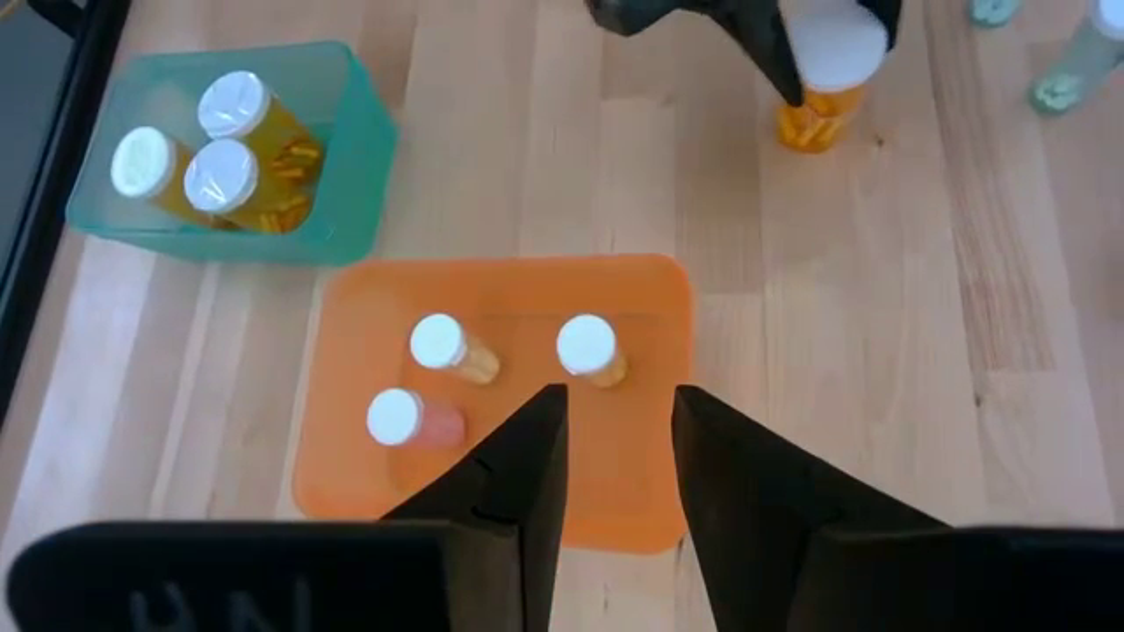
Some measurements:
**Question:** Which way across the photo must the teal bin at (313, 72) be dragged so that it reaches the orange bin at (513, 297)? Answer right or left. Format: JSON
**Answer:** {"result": "right"}

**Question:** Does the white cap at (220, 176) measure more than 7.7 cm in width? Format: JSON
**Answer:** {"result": false}

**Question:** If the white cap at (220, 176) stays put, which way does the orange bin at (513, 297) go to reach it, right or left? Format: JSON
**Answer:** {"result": "left"}

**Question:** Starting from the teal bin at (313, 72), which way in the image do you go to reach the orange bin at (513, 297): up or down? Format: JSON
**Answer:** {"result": "down"}

